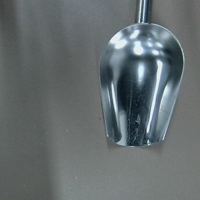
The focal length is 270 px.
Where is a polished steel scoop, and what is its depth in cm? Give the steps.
Location: (142, 92)
Edges: (99, 65), (183, 65)
Apparent span = 183 - 99 = 84 px
True span: about 9.5 cm
Distance = focal length * true span / apparent span = 270 * 9.5 / 84 = 30.5 cm
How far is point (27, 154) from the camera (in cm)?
35.7
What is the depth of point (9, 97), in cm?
35.9
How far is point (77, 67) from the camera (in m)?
0.35
